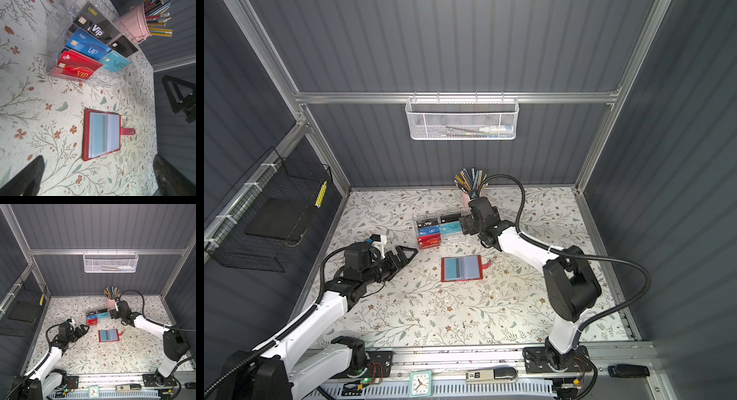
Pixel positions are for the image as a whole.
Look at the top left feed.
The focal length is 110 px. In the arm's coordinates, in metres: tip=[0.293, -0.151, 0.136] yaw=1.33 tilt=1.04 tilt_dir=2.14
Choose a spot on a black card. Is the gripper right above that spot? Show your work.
Black card: at (123, 47)
Spot straight below the gripper: (36, 144)
Gap right in the picture ≈ 0.139 m
Gap up in the picture ≈ 0.195 m
Picture right, in the arm's axes = (cos(yaw), sin(yaw)) = (cos(1.33), sin(1.33)) = (0.238, 0.971)
Picture up, in the arm's axes = (-sin(yaw), cos(yaw)) = (-0.971, 0.238)
Move = gap right × picture right + gap up × picture up = 0.139 × (0.238, 0.971) + 0.195 × (-0.971, 0.238) = (-0.156, 0.181) m
Target = tip + move = (0.293, -0.151) + (-0.156, 0.181) = (0.137, 0.030) m
Length of the move = √((-0.156)² + 0.181²) = 0.239 m
Lined up (within 0.02 m)? 0.239 ≥ 0.02, so no
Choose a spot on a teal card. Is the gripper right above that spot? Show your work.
Teal card: at (116, 62)
Spot straight below the gripper: (36, 144)
Gap right in the picture ≈ 0.145 m
Gap up in the picture ≈ 0.169 m
Picture right, in the arm's axes = (cos(yaw), sin(yaw)) = (cos(1.33), sin(1.33)) = (0.238, 0.971)
Picture up, in the arm's axes = (-sin(yaw), cos(yaw)) = (-0.971, 0.238)
Move = gap right × picture right + gap up × picture up = 0.145 × (0.238, 0.971) + 0.169 × (-0.971, 0.238) = (-0.130, 0.181) m
Target = tip + move = (0.293, -0.151) + (-0.130, 0.181) = (0.163, 0.030) m
Length of the move = √((-0.130)² + 0.181²) = 0.223 m
Lined up (within 0.02 m)? 0.223 ≥ 0.02, so no
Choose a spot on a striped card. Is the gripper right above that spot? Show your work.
Striped card: at (99, 134)
Spot straight below the gripper: (36, 144)
Gap right in the picture ≈ 0.139 m
Gap up in the picture ≈ 0.006 m
Picture right, in the arm's axes = (cos(yaw), sin(yaw)) = (cos(1.33), sin(1.33)) = (0.238, 0.971)
Picture up, in the arm's axes = (-sin(yaw), cos(yaw)) = (-0.971, 0.238)
Move = gap right × picture right + gap up × picture up = 0.139 × (0.238, 0.971) + 0.006 × (-0.971, 0.238) = (0.027, 0.136) m
Target = tip + move = (0.293, -0.151) + (0.027, 0.136) = (0.320, -0.015) m
Length of the move = √(0.027² + 0.136²) = 0.139 m
Lined up (within 0.02 m)? 0.139 ≥ 0.02, so no
